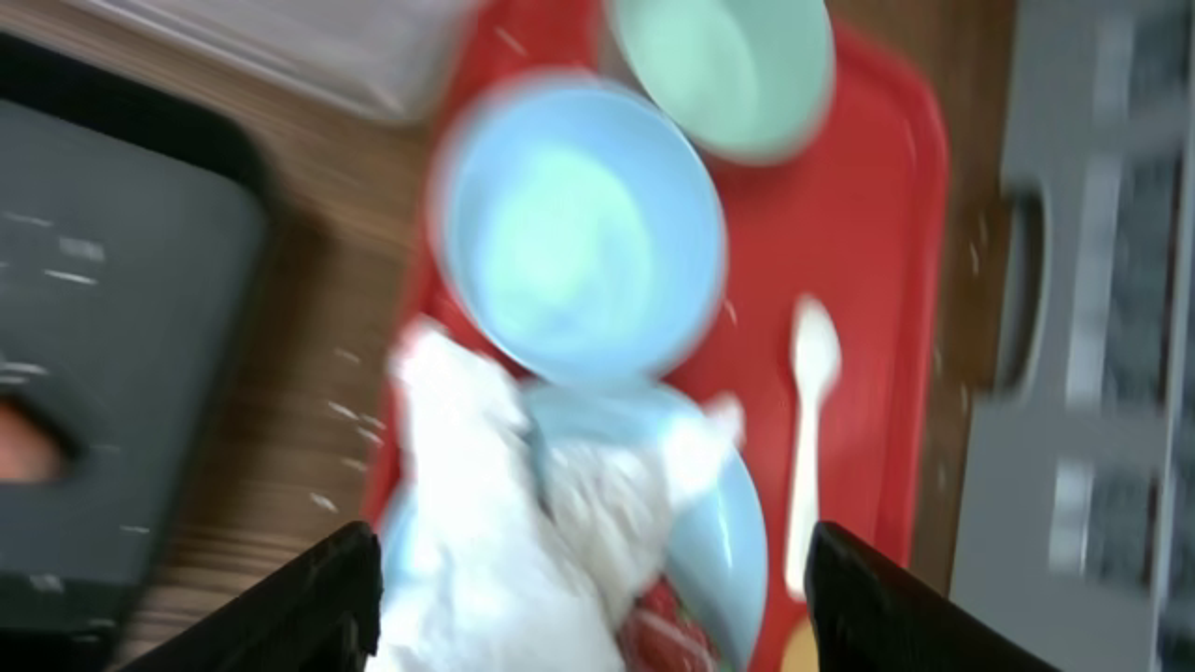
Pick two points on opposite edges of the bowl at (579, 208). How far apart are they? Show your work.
Real size ≈ 11.7 cm
Opposite edges: (471, 314), (692, 148)
Apparent size = sqrt((692 - 471)^2 + (314 - 148)^2) = 276 px
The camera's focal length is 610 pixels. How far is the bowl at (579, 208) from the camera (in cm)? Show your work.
Depth = focal length * real size / apparent size = 610 * 11.7 / 276 = 25.9 cm
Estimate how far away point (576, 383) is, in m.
0.255
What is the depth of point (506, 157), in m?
0.261
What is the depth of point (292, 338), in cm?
23.1
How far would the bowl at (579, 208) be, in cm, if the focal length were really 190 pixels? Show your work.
Depth = focal length * real size / apparent size = 190 * 11.7 / 276 = 8.1 cm
